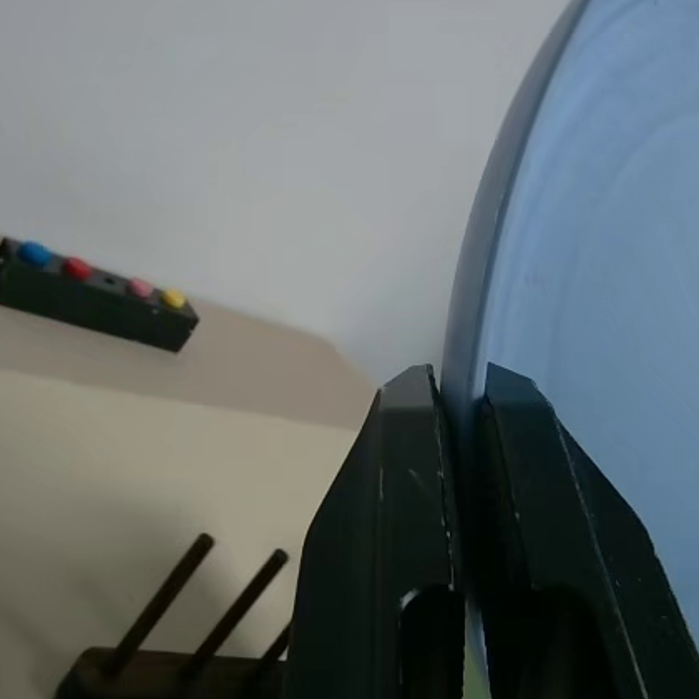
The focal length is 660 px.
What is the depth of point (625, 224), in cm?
12.7
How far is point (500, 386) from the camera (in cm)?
8.2
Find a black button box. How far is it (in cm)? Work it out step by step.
Pixel: (92, 296)
Opposite edges: (82, 326), (97, 270)
Size in pixels = sqrt((97 - 82)^2 + (326 - 270)^2) = 58 px
Real size: about 4.7 cm
Distance = focal length * real size / size in pixels = 660 * 4.7 / 58 = 53.5 cm
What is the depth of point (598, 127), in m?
0.118
